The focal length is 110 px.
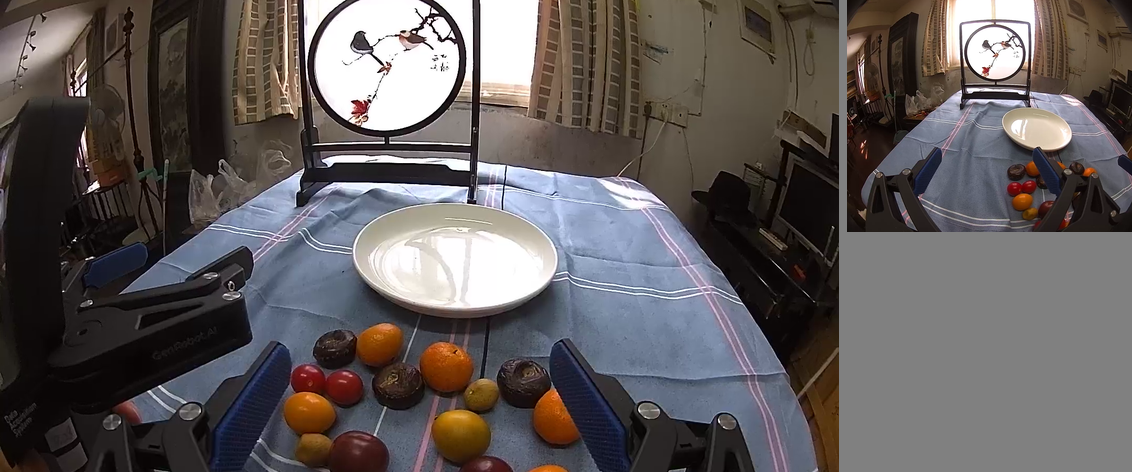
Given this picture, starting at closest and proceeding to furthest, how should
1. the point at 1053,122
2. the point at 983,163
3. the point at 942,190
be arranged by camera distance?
the point at 942,190
the point at 983,163
the point at 1053,122

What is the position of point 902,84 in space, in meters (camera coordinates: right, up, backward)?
(-1.202, 0.439, -1.170)

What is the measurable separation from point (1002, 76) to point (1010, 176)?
1.503ft

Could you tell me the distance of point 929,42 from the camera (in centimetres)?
90.7

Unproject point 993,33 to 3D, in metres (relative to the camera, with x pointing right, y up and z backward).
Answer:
(0.022, 0.392, -0.432)

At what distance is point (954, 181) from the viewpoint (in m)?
0.205

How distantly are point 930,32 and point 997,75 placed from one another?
1.059 metres

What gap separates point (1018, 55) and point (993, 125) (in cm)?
36.2

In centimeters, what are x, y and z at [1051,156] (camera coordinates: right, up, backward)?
(17.5, -11.5, -26.6)

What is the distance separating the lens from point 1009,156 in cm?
27.7

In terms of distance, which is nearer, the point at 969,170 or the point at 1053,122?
the point at 969,170

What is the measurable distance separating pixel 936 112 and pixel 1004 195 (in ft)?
1.456

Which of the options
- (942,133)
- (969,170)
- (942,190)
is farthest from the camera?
(942,133)

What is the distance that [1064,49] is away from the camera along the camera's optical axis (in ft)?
2.582

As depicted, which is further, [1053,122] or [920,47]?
[920,47]

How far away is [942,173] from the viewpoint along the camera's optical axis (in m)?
0.222

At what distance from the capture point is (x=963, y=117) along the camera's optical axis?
0.460 metres

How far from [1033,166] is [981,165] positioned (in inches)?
4.78

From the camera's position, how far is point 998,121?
434 millimetres

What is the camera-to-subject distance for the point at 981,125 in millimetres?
412

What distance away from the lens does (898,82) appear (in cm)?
117.1

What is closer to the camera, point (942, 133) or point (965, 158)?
point (965, 158)

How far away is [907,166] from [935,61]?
3.745ft
